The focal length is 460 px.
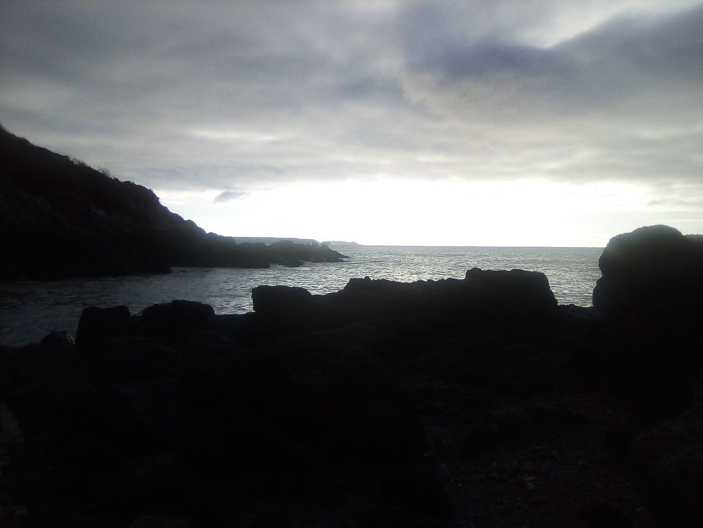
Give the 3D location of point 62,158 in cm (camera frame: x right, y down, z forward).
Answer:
(-3799, -1382, 5981)

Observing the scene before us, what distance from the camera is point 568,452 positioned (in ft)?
24.3

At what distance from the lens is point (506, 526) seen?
582 centimetres

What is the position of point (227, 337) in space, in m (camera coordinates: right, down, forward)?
(-4.04, 2.38, 14.79)

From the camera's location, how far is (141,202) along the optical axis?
63688mm

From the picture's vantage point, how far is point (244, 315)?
18562 millimetres

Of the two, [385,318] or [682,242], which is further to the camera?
[385,318]

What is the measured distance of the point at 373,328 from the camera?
1448 centimetres

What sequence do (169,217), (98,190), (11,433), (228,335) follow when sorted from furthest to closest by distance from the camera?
(169,217), (98,190), (228,335), (11,433)

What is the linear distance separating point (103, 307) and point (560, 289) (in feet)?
131

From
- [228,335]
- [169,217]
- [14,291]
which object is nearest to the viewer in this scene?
[228,335]

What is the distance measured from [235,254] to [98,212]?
25.0m

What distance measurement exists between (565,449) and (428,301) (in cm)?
939

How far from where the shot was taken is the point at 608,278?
10.2 m

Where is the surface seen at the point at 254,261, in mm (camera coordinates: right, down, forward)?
(-15523, -394, 72500)

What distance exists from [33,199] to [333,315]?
1427 inches

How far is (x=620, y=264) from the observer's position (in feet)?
32.2

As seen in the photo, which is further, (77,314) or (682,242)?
(77,314)

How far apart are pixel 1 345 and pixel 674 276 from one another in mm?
14956

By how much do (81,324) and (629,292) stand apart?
15.8 metres

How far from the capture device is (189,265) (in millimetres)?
66750

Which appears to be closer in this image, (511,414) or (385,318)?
(511,414)

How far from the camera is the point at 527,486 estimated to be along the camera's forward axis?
21.7 feet
